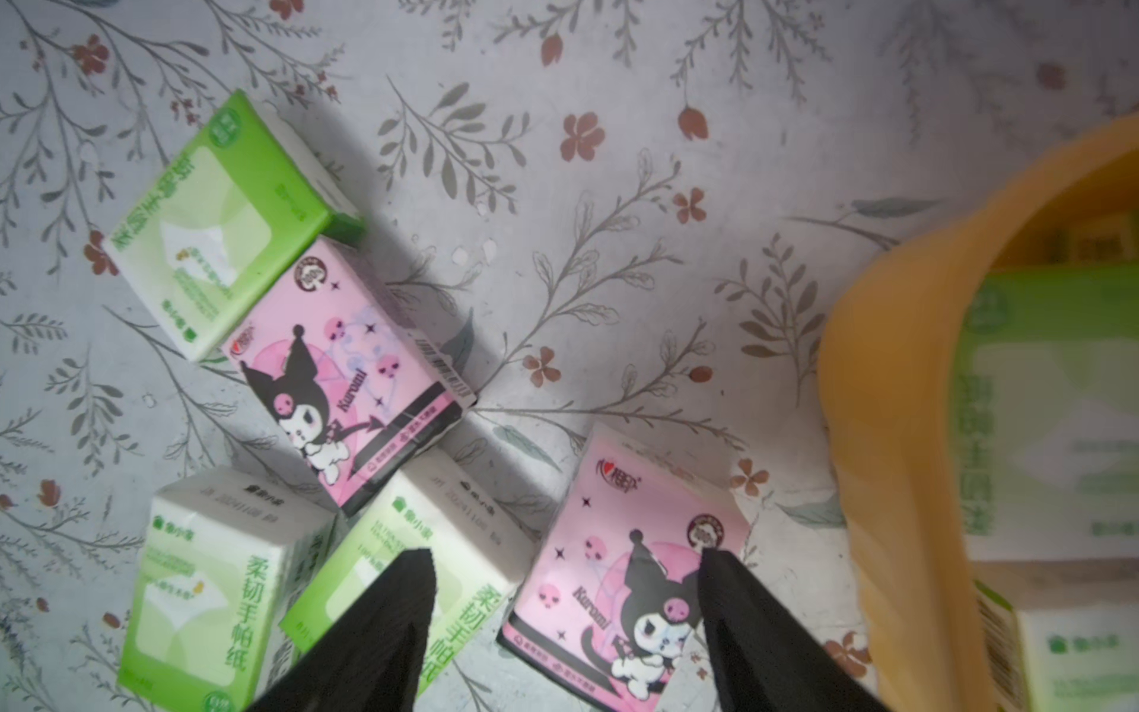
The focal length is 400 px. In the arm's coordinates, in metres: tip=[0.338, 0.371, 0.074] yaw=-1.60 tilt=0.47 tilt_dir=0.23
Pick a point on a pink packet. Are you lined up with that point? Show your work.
Pink packet: at (622, 572)
Where the gripper would land: (580, 519)
Offset right in the picture ≈ 0.013 m
Offset up in the picture ≈ -0.015 m
Picture right, in the arm's axes = (cos(yaw), sin(yaw)) = (cos(-1.60), sin(-1.60)) = (-0.029, -1.000)
Picture up, in the arm's axes = (-sin(yaw), cos(yaw)) = (1.000, -0.029)
Move = offset right × picture right + offset up × picture up = 0.013 × (-0.029, -1.000) + (-0.015) × (1.000, -0.029) = (-0.015, -0.013) m
Target = tip + move = (0.338, 0.371) + (-0.015, -0.013) = (0.323, 0.358) m
Distance to move = √((-0.015)² + (-0.013)²) = 0.01985 m
Lined up (within 0.02 m)? 0.01985 < 0.02, so yes
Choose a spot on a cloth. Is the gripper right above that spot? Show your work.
Cloth: at (617, 186)
Where the gripper would land: (580, 519)
Offset right in the picture ≈ 0.011 m
Offset up in the picture ≈ 0.106 m
Picture right, in the arm's axes = (cos(yaw), sin(yaw)) = (cos(-1.60), sin(-1.60)) = (-0.029, -1.000)
Picture up, in the arm's axes = (-sin(yaw), cos(yaw)) = (1.000, -0.029)
Move = offset right × picture right + offset up × picture up = 0.011 × (-0.029, -1.000) + 0.106 × (1.000, -0.029) = (0.106, -0.014) m
Target = tip + move = (0.338, 0.371) + (0.106, -0.014) = (0.444, 0.357) m
Distance to move = √(0.106² + (-0.014)²) = 0.107 m
Lined up (within 0.02 m)? 0.107 ≥ 0.02, so no
